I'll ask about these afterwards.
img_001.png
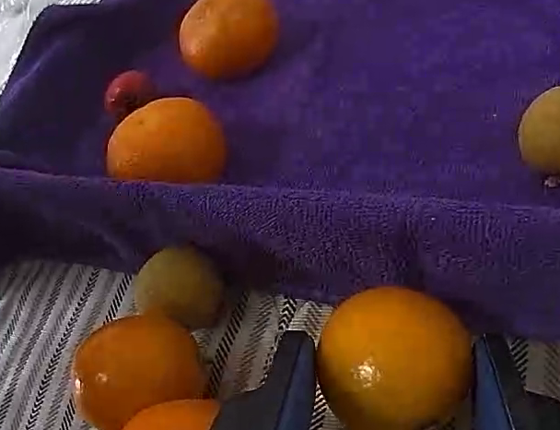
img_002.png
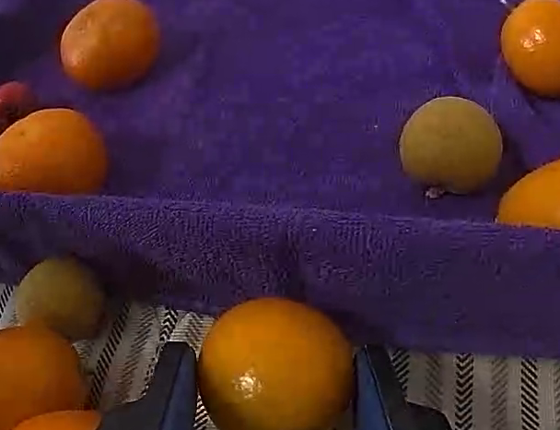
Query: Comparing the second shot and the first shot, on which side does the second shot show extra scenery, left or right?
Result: Right.
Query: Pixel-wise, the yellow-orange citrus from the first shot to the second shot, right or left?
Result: Left.
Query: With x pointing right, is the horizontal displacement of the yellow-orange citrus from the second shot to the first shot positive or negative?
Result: Positive.
